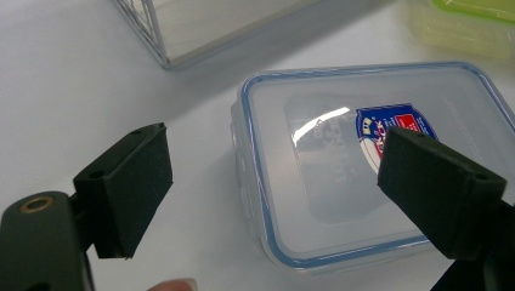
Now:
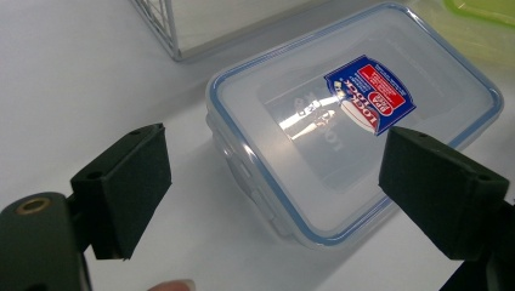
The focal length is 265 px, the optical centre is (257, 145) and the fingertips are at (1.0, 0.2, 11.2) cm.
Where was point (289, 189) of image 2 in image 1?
[274, 206]
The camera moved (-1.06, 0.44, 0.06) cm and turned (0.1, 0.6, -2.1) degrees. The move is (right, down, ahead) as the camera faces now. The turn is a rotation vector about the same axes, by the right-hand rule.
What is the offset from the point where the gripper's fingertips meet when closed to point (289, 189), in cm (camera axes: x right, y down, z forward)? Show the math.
Same point in image 1: (274, 206)
Lens distortion: small
Corrected for the turn = (274, 206) rotated by (-0.1, -0.6, 2.1) degrees = (269, 207)
Disparity in x = 269 - 289 = -20 px
Pixels from centre = 269 - 257 = 12 px
Depth = (focal length * move right - pixels from centre * move ahead) / disparity = (265 * (-1.06) - 12 * 0.06) / (-20) = (-280.9 - 0.72) / (-20) = -281.62 / (-20) = 14.1 cm
Right of the camera = (x - centre x) * depth / focal length = (289 - 257) * 14.1 / 265 = 1.7 cm
Down from the camera = (y - centre y) * depth / focal length = (189 - 145) * 14.1 / 265 = 2.3 cm
From the fingertips = (right, down, depth) - fingertips = (1.7, 2.3, 14.1) - (1.0, 0.2, 11.2) = (0.7, 2.1, 2.9) cm
Between the fingers? no
